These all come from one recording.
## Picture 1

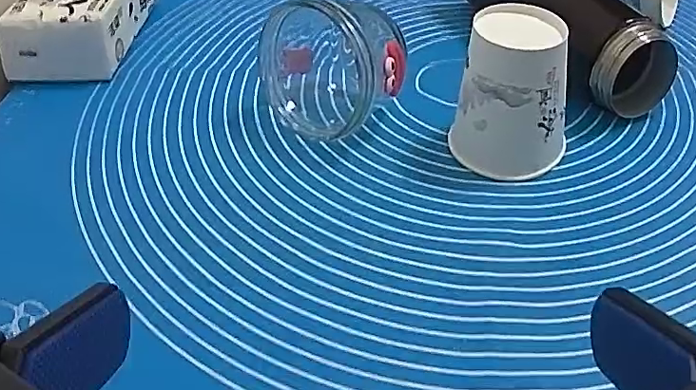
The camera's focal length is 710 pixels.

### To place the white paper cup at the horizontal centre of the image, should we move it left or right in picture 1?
left

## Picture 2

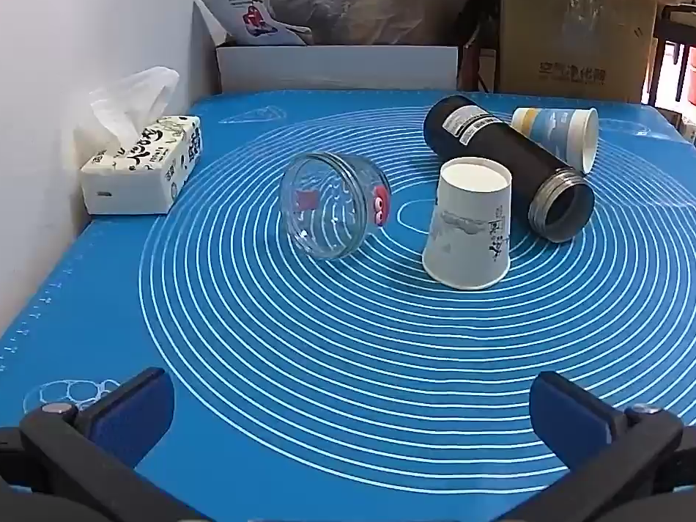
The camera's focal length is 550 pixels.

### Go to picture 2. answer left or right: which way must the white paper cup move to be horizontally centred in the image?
left

